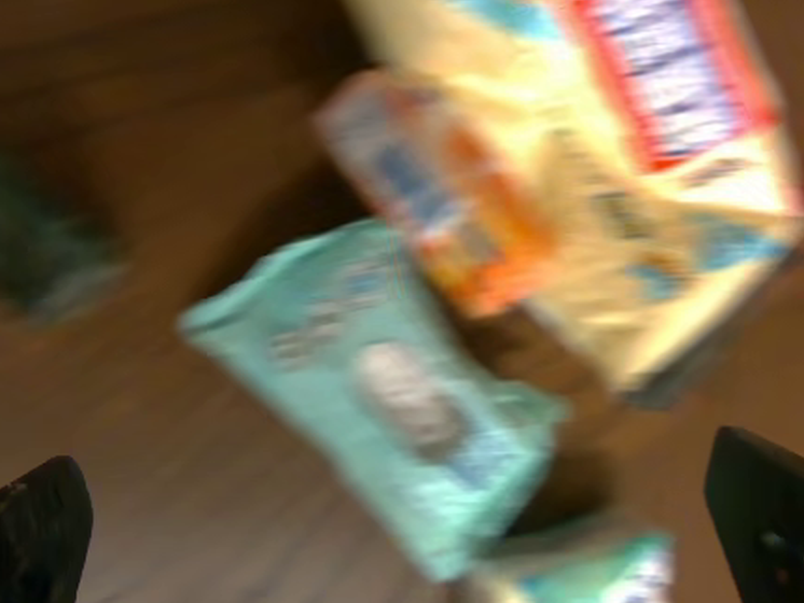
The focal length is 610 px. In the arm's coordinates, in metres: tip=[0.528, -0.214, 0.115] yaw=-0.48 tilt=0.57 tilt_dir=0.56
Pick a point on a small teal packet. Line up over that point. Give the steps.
Small teal packet: pixel (325, 331)
Spot straight below the gripper: (280, 398)
Gap right in the image ~ 0.013 m
Gap up in the image ~ 0.021 m
Image right, in the arm's axes = (cos(yaw), sin(yaw)) = (cos(-0.48), sin(-0.48)) = (0.887, -0.462)
Image up, in the arm's axes = (-sin(yaw), cos(yaw)) = (0.462, 0.887)
Move = gap right * image right + gap up * image up = 0.013 * (0.887, -0.462) + 0.021 * (0.462, 0.887) = (0.021, 0.013) m
Target = tip + move = (0.528, -0.214) + (0.021, 0.013) = (0.549, -0.201) m
Distance to move = sqrt(0.021**2 + 0.013**2) = 0.025 m
Already lined up (within 0.02 m)? 0.025 >= 0.02, so no
